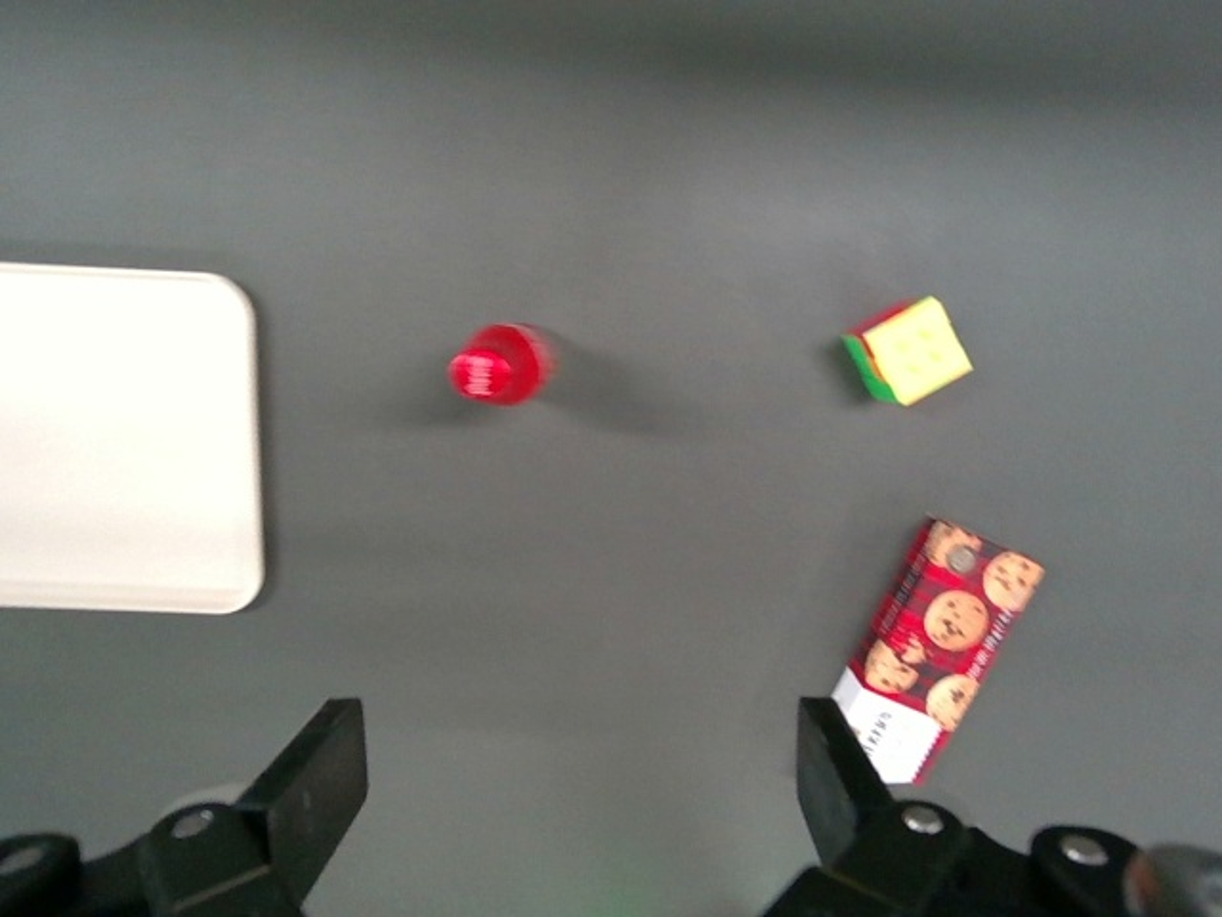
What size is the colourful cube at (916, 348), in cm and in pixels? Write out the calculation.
Physical size ≈ 6.8 cm
Edges: (863, 375), (953, 330)
Size in the image = √((953 − 863)² + (375 − 330)²) = 101 px
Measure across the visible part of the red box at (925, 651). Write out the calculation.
Physical size ≈ 9.5 cm
Edges: (873, 621), (981, 683)
Size in the image = √((981 − 873)² + (683 − 621)²) = 125 px
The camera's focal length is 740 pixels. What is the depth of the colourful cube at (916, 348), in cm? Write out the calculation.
Depth = focal length × physical size ÷ size in the image = 740 × 6.8 ÷ 101 = 49.8 cm
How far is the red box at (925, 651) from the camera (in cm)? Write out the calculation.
Depth = focal length × physical size ÷ size in the image = 740 × 9.5 ÷ 125 = 56.2 cm
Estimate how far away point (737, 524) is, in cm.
59.4
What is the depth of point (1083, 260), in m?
0.566
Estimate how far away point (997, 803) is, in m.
0.645
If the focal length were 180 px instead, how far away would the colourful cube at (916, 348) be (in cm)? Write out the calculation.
Depth = focal length × physical size ÷ size in the image = 180 × 6.8 ÷ 101 = 12.1 cm
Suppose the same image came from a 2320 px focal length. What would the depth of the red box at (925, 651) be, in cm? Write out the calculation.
Depth = focal length × physical size ÷ size in the image = 2320 × 9.5 ÷ 125 = 176.3 cm
